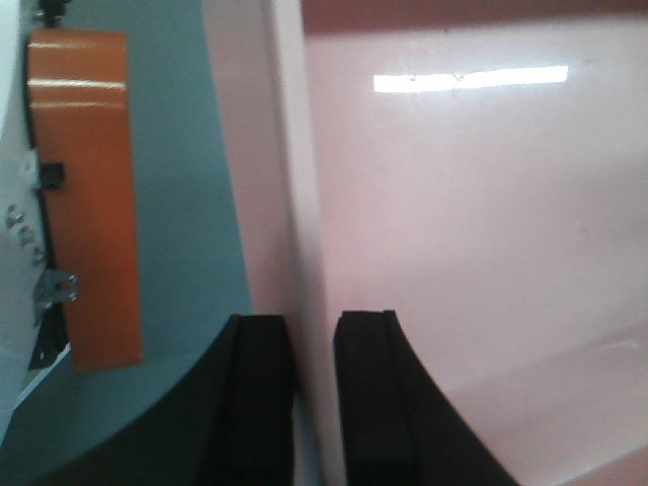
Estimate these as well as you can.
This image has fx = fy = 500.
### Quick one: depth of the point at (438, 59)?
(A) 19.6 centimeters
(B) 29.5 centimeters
A

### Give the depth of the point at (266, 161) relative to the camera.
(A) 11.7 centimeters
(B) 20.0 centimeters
A

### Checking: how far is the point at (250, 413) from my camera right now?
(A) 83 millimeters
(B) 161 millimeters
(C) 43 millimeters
A

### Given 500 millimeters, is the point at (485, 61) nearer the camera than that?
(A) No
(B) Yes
B

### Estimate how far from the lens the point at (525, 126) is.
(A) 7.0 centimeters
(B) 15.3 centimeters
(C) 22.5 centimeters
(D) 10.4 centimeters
C

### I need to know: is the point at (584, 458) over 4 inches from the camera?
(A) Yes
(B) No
A

